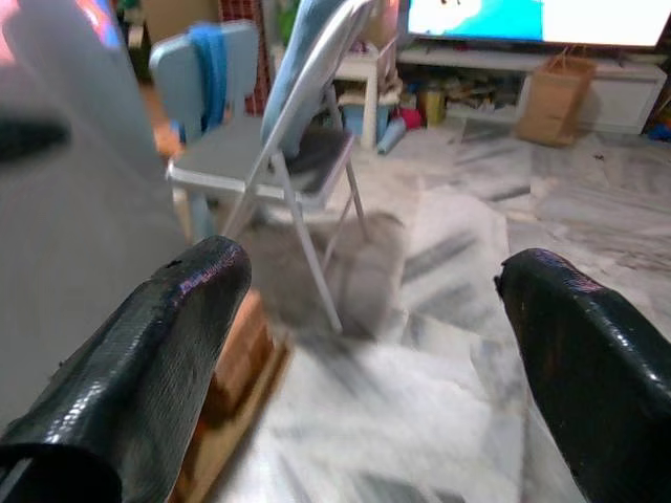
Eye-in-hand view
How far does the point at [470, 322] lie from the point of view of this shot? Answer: 44.2 inches.
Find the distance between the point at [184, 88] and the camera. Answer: 40.3 inches.
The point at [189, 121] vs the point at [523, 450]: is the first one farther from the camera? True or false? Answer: True.
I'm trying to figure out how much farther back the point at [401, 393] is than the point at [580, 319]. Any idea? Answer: 35.0 inches.
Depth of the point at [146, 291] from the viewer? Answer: 2.8 inches.
